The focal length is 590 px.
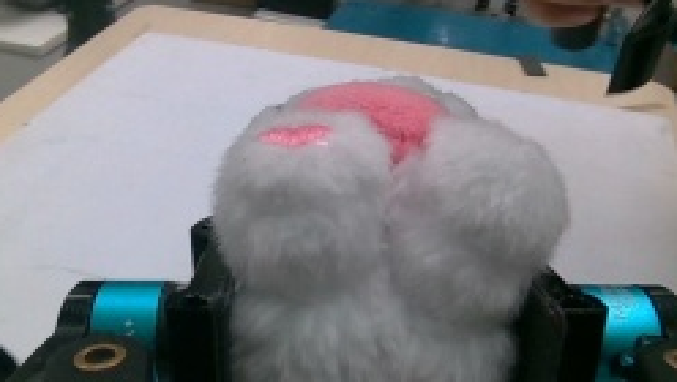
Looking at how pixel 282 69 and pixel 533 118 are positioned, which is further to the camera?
pixel 282 69

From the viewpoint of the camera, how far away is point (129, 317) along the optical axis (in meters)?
0.074

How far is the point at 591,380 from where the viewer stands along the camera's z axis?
7.1 cm

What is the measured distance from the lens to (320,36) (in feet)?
2.169

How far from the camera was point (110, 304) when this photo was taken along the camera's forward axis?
7.5cm

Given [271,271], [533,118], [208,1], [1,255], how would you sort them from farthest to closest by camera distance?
[208,1] > [533,118] > [1,255] > [271,271]

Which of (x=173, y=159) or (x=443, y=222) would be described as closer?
(x=443, y=222)

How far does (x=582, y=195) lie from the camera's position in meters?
0.437

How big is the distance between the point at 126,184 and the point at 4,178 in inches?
3.49

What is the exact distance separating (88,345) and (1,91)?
1.996 meters

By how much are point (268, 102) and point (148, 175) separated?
13.5cm

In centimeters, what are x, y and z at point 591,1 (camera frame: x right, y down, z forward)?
(10.3, -7.7, 25.4)

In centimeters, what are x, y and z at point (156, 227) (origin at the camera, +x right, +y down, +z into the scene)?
(-11.8, 2.4, 37.7)

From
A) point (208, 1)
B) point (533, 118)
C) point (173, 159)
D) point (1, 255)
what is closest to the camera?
point (1, 255)

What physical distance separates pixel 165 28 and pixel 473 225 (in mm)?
653

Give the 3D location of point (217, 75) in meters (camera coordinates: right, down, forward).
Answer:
(-0.113, -0.106, 0.548)

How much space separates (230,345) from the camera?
7.4 cm

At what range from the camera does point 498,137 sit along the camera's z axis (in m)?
0.078

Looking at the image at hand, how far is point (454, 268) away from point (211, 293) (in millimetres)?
30

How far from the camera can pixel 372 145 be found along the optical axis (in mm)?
74

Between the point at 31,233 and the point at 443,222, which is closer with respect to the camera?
the point at 443,222

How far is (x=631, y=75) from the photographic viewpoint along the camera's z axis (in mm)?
182

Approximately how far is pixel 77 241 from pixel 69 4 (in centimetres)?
115.8
